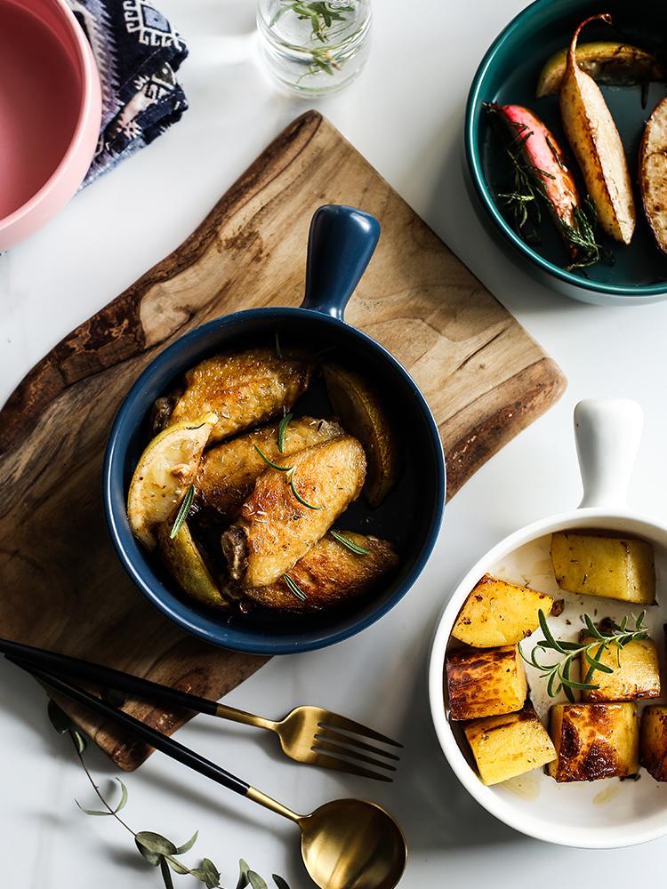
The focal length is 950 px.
Query: What's the distance to the lemon slice located at <365, 428> from the camera position? Round it. Reply in plain English.
Result: Approximately 17 in.
Query: Estimate depth: the roasted potato cube located at <605, 566>. Round it. Reply in plain English.
Result: Looks like 18 in.
Query: What depth does the camera see the gold fork located at <325, 740> at? Round it. Reply in plain English.
Result: 19 in from the camera.
